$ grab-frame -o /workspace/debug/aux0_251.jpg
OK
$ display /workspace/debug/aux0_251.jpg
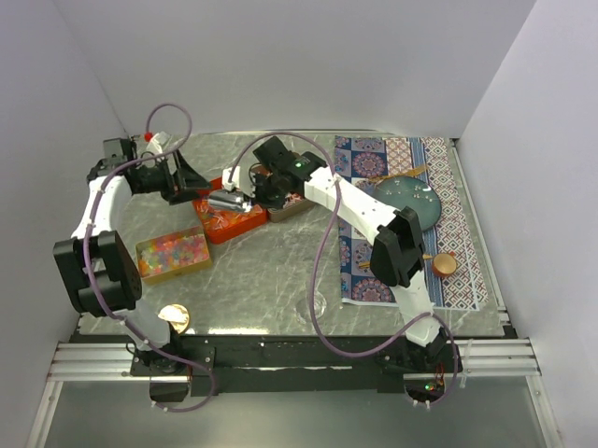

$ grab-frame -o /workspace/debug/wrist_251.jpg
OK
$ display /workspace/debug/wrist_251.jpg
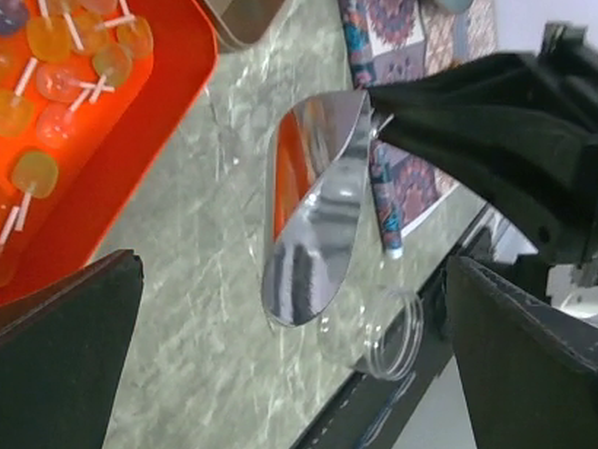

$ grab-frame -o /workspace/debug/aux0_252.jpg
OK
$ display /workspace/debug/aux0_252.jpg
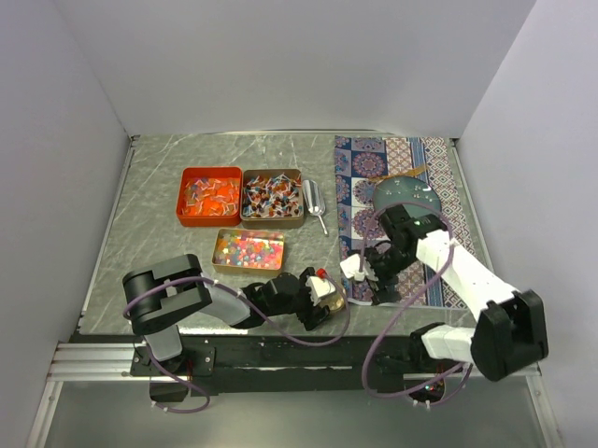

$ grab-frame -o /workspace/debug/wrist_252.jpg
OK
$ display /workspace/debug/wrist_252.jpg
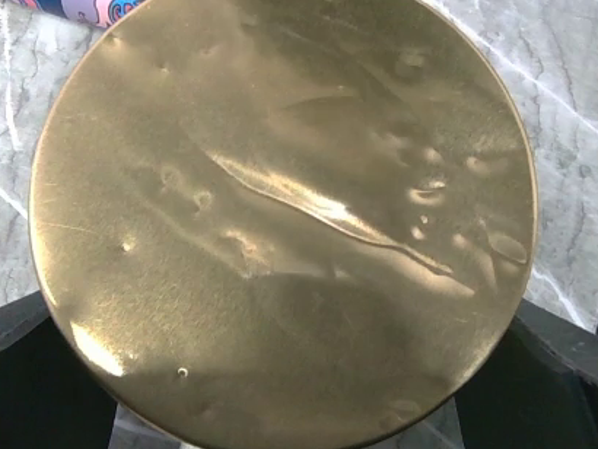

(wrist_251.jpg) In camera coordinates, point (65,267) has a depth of 26.4 centimetres.
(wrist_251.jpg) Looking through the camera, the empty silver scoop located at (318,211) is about 17.8 centimetres away.
